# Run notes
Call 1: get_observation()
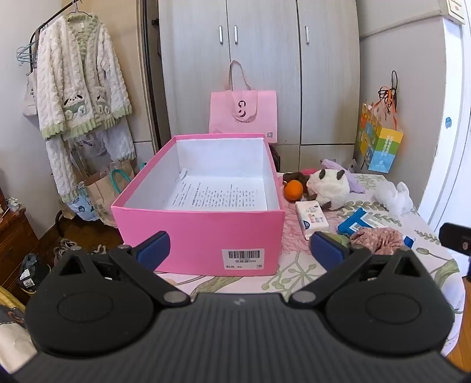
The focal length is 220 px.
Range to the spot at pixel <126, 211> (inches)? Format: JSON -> {"result_in": 9.1}
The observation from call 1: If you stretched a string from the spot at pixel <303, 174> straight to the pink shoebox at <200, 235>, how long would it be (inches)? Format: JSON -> {"result_in": 10.9}
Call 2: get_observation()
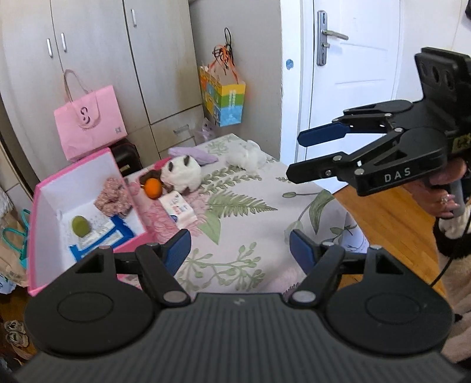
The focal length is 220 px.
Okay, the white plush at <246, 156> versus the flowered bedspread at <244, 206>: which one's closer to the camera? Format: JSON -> {"result": "flowered bedspread"}
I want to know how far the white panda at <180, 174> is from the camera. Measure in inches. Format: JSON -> {"result_in": 16.5}
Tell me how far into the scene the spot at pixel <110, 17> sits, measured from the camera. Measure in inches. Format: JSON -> {"result_in": 26.4}
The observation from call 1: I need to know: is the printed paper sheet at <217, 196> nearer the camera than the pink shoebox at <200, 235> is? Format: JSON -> {"result": false}
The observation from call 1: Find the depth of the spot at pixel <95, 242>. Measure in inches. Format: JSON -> {"result_in": 47.5}
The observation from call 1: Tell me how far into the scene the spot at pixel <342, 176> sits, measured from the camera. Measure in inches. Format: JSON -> {"result_in": 14.5}
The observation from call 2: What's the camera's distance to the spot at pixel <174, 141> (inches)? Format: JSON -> {"result_in": 50.2}
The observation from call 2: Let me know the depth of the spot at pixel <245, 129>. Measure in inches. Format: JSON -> {"result_in": 39.8}
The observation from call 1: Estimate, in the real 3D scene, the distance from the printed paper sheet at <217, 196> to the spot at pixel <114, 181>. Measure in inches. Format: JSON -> {"result_in": 35.6}
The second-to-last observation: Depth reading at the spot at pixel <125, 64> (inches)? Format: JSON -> {"result_in": 41.3}
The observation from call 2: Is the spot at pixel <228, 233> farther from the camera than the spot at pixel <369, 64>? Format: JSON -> {"result": false}
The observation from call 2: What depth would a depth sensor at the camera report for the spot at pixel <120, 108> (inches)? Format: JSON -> {"result_in": 37.8}
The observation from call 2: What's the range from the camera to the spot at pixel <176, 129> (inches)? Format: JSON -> {"result_in": 49.4}
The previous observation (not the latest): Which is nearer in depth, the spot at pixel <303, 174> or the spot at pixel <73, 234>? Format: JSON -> {"result": "spot at pixel <303, 174>"}
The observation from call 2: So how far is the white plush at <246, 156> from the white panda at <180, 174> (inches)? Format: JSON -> {"result_in": 6.0}
